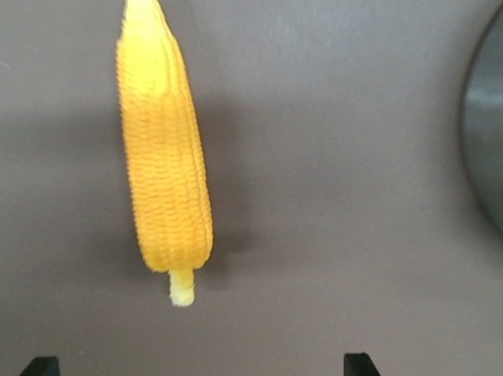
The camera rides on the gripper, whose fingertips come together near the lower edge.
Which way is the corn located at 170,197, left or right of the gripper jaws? Left
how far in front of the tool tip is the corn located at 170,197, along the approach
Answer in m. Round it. ~0.14 metres
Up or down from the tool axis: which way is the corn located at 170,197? Up
